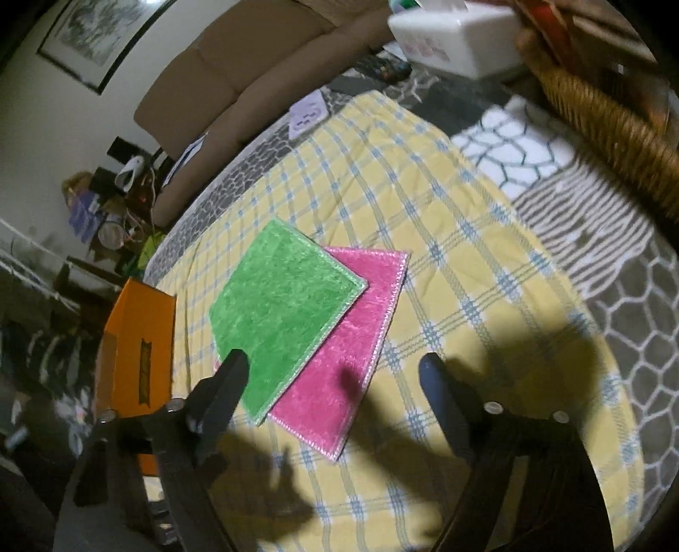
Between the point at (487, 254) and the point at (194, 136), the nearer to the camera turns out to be the point at (487, 254).
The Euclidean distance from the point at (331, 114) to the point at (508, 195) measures 29cm.
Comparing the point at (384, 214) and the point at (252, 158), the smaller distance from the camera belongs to the point at (384, 214).
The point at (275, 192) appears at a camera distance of 33cm.
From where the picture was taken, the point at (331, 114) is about 34cm away.
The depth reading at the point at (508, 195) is 15cm.
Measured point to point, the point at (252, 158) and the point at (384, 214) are 36cm apart.
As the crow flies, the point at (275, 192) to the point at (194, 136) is 138cm.
